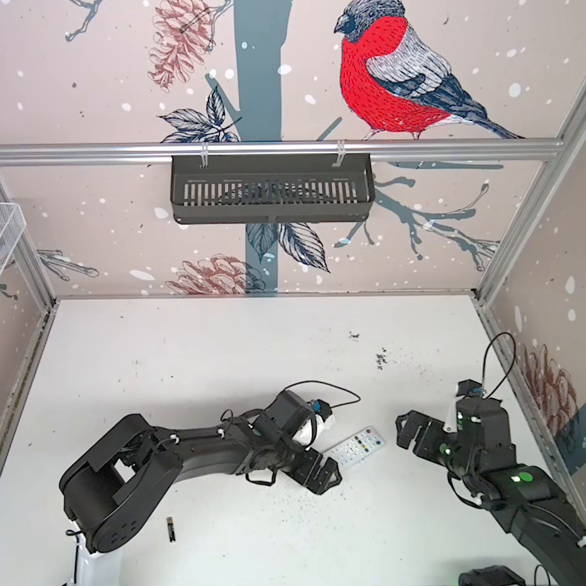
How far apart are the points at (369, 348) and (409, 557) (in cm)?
48.3
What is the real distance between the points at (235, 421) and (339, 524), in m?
0.34
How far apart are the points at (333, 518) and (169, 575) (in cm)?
31.7
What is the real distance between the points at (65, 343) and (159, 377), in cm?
28.6
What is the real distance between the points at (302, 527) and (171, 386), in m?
0.43
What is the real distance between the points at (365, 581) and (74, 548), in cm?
51.6
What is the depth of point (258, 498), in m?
0.88
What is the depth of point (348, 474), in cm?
91.4
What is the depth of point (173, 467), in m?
0.50
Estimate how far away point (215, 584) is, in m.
0.80
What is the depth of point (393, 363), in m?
1.10
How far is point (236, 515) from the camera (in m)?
0.86
